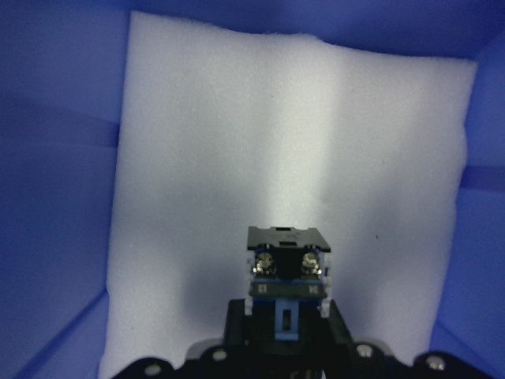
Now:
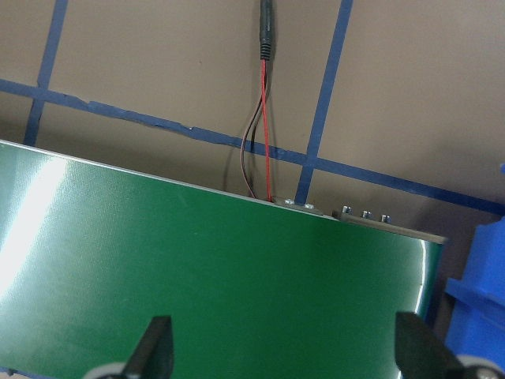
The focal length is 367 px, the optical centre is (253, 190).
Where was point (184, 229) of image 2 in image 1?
out of view
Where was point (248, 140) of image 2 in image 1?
out of view
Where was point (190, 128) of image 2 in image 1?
out of view
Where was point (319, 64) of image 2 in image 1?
out of view
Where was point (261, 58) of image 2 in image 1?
out of view
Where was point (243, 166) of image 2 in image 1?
out of view
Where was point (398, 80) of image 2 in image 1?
out of view
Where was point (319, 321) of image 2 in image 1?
out of view
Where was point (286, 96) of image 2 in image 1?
out of view
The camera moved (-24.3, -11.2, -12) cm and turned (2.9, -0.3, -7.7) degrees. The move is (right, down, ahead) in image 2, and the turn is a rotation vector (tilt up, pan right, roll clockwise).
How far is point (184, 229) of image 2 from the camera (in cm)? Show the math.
Same point in image 1: out of view, so can't triangulate
Depth by eye ≈ 24.7 cm
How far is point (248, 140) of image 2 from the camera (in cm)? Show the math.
Same point in image 1: out of view, so can't triangulate
Depth by eye ≈ 31.5 cm
